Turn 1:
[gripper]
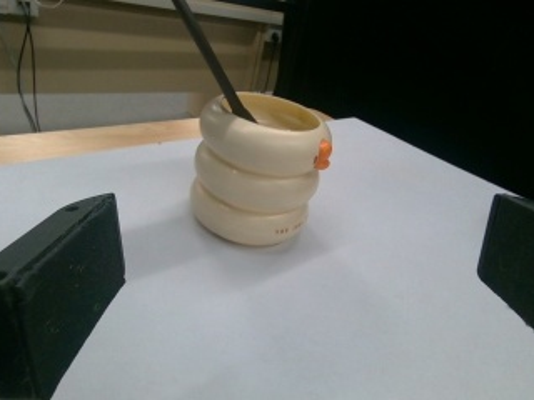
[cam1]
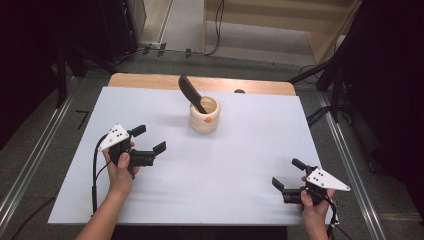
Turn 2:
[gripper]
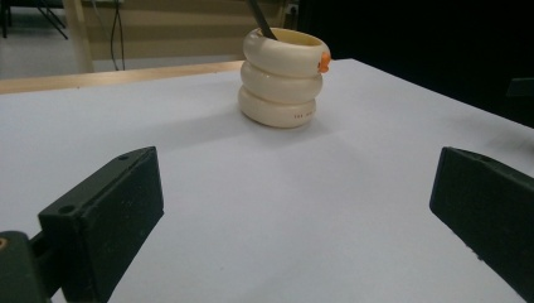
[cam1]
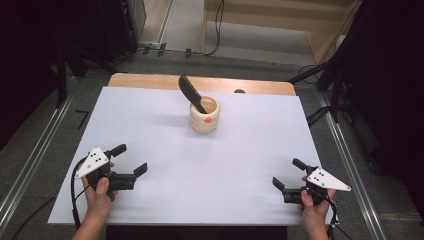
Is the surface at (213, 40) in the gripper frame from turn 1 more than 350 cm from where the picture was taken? No.
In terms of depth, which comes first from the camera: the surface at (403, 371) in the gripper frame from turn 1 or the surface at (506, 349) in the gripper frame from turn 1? The surface at (403, 371) in the gripper frame from turn 1.
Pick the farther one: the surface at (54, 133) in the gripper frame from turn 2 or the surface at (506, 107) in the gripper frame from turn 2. The surface at (506, 107) in the gripper frame from turn 2.
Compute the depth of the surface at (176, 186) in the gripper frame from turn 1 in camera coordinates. 34.6 cm.
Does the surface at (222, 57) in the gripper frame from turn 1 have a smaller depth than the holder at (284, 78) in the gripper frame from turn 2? No.
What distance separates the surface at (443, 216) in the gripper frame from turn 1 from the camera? 41.6 cm.
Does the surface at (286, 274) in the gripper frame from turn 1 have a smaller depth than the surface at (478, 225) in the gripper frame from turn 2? No.
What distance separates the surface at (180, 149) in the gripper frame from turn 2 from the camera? 27.7 cm.
